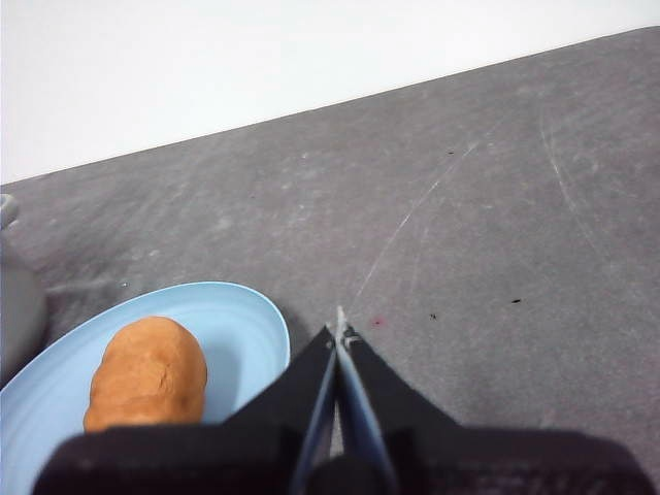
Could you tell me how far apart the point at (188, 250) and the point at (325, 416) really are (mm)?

Looks like 385 mm.

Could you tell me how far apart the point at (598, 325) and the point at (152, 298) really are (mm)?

Looks like 306 mm.

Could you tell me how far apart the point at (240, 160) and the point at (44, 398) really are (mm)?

Looks like 396 mm.

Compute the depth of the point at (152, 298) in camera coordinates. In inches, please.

Close to 14.1 in.

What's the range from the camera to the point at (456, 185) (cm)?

Looks like 43.4 cm.

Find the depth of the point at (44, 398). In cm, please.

That's 31.2 cm.

